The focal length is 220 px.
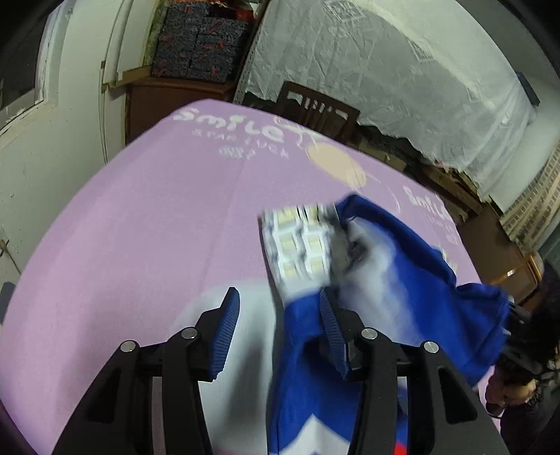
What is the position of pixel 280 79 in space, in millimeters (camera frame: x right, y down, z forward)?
(-1, -721, 794)

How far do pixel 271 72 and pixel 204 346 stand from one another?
3.462 ft

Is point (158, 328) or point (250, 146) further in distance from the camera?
point (250, 146)

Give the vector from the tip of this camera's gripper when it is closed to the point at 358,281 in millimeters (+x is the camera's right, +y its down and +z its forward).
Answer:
(68, 4, 49)

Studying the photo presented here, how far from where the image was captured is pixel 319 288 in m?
0.20

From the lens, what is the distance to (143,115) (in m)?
0.89

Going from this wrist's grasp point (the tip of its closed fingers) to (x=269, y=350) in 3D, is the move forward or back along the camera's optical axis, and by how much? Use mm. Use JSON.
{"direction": "forward", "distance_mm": 34}

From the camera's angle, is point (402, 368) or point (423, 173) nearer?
point (402, 368)

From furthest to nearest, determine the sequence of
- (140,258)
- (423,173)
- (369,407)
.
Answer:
(423,173)
(140,258)
(369,407)

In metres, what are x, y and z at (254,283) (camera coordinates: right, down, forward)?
(-0.026, 0.043, 0.202)

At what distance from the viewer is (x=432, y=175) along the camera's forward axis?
1.05 meters

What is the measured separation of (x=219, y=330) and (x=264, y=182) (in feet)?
0.88

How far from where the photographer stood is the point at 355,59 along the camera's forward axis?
0.69 meters

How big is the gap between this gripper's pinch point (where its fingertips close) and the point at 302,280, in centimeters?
7.9

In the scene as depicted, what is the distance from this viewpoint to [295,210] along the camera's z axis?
0.25 meters

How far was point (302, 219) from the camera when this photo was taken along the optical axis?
0.810ft

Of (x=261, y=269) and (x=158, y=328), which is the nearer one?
(x=158, y=328)

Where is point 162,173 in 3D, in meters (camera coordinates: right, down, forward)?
(-0.162, -0.087, 0.253)

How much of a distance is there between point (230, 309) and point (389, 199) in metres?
0.47

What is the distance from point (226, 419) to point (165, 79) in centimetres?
139.0

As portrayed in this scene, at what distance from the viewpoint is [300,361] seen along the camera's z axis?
15.2 cm

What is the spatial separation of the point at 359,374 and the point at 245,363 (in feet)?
0.38

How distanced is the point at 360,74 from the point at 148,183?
102.1 cm

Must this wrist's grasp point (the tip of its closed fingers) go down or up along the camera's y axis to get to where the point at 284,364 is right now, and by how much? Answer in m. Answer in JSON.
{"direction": "down", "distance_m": 0.063}

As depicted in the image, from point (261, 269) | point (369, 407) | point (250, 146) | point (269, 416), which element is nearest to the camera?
point (369, 407)

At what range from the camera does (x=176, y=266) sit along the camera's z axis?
18.3cm

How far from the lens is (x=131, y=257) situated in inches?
6.61
